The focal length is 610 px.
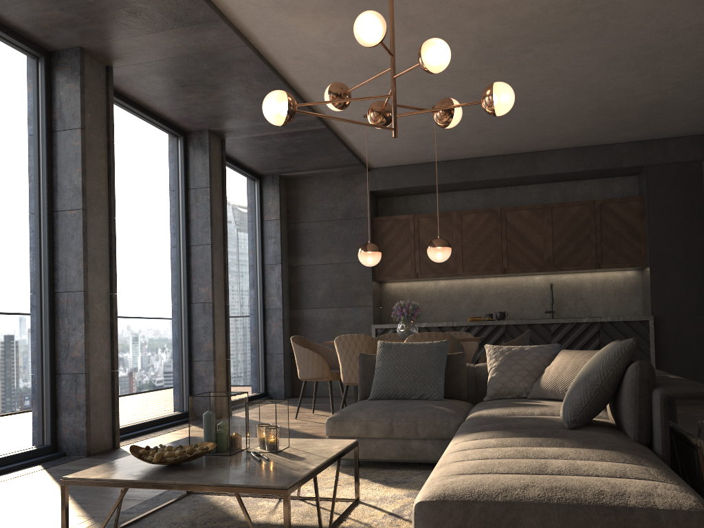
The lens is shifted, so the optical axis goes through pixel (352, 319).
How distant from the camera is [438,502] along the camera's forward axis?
1824 millimetres

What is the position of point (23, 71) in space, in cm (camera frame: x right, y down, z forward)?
(-234, -177, 433)

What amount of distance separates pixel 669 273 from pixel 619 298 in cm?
74

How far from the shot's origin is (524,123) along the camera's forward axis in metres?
6.55

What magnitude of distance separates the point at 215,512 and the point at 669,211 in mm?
6527

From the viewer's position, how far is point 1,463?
3.98m

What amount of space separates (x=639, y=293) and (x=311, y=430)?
15.8 ft

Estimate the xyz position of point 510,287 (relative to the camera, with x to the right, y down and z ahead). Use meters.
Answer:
(2.12, -0.43, 8.12)

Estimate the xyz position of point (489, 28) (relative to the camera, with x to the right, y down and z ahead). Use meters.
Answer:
(1.01, -2.14, 4.47)

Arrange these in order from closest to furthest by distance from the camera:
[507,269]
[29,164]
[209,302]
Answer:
[29,164], [209,302], [507,269]

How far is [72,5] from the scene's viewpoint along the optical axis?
3917 millimetres

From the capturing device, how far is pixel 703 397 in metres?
2.41

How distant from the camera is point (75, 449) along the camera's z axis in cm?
441

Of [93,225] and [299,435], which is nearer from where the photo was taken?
[93,225]

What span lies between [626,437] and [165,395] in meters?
4.46

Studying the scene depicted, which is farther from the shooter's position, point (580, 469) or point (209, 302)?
point (209, 302)

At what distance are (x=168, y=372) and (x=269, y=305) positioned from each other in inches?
94.1

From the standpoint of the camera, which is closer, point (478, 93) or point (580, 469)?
point (580, 469)

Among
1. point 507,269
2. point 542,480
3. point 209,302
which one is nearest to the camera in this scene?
point 542,480

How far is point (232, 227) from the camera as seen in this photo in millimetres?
7414

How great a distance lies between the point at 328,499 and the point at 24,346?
2616 millimetres

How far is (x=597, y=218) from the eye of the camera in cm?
751

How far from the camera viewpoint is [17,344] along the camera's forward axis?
4196mm
